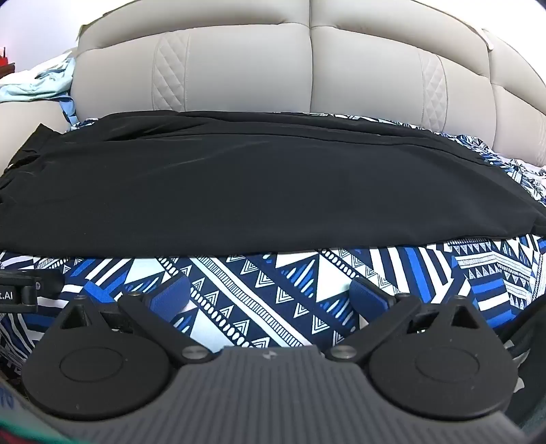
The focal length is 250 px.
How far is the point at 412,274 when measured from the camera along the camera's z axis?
157mm

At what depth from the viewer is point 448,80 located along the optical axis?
47.7cm

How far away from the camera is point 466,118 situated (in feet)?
1.655

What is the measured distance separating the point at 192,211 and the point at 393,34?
662mm

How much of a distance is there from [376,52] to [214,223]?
585 mm

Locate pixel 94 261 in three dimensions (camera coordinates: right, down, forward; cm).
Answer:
(-13.5, 3.4, 15.9)

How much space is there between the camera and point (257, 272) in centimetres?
16.2

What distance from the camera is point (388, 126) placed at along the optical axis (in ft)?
1.404

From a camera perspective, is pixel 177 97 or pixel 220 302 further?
pixel 177 97

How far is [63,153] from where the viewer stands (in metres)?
0.267

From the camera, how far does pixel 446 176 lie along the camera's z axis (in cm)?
25.1

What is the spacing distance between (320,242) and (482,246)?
0.159m

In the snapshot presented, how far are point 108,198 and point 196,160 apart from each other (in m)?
0.095

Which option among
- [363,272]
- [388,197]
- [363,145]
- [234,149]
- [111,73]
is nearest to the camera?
[363,272]

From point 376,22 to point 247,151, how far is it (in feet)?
1.841

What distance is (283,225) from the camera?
0.184 meters

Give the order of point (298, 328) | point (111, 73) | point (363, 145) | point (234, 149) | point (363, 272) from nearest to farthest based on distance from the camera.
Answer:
point (298, 328)
point (363, 272)
point (234, 149)
point (363, 145)
point (111, 73)

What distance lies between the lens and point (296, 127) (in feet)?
1.050

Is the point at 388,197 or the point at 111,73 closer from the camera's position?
the point at 388,197

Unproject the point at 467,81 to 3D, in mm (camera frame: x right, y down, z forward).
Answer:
(561, -384, 481)

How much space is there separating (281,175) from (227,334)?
146mm

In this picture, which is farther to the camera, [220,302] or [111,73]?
[111,73]

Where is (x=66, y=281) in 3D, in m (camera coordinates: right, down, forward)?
(-0.155, 0.050, 0.143)
